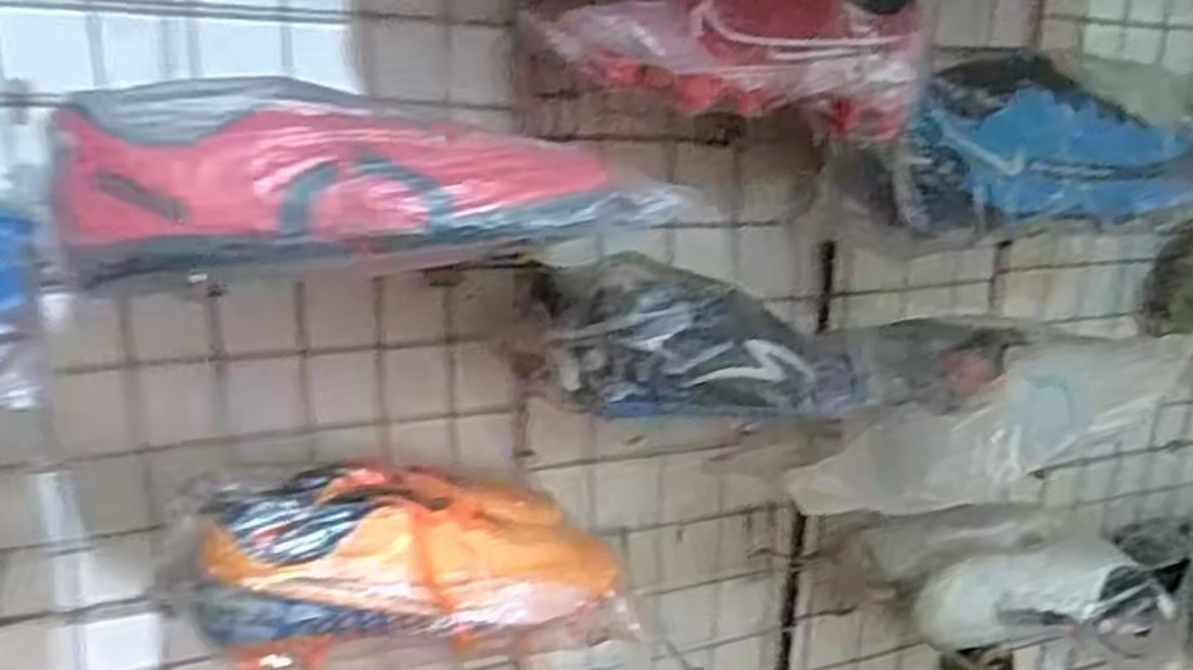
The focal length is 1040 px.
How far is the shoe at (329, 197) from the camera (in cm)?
49.1
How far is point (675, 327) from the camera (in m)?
0.599
